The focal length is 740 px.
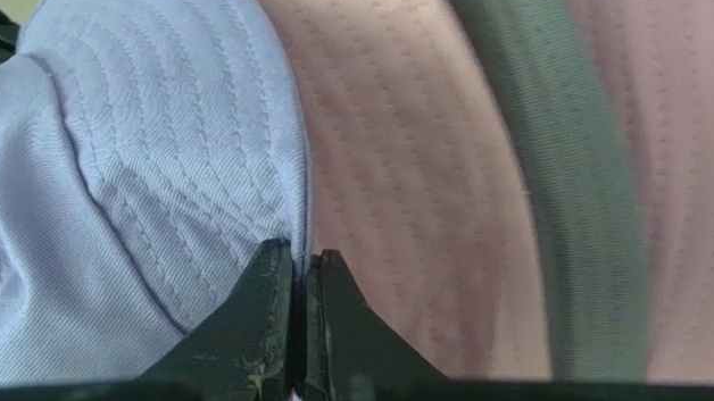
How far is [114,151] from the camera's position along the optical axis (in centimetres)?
14.3

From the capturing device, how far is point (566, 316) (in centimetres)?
15.4

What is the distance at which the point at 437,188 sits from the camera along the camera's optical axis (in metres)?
0.143

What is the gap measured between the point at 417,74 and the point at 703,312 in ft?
0.294

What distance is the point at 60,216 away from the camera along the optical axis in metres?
0.143

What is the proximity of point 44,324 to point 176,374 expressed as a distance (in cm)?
7.0

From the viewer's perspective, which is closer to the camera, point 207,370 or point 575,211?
point 207,370

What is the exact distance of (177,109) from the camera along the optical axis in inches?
5.50

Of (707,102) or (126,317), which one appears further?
(707,102)

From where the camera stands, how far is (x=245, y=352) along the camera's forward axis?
0.089 m

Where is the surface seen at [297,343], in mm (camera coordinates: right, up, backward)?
(-8, -18, -93)

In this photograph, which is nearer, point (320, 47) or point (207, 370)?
point (207, 370)

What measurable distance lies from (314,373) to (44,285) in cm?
8.0

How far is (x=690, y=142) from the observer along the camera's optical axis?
0.165 metres

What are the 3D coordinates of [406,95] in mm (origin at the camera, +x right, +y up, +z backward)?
(9, 20, -140)

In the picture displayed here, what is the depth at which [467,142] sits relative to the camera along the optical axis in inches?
5.52

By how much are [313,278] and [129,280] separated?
4.2cm

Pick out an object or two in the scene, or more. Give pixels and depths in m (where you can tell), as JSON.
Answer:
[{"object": "lavender hat", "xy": [88, 159]}, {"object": "pink hat", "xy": [685, 58], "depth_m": 0.164}]
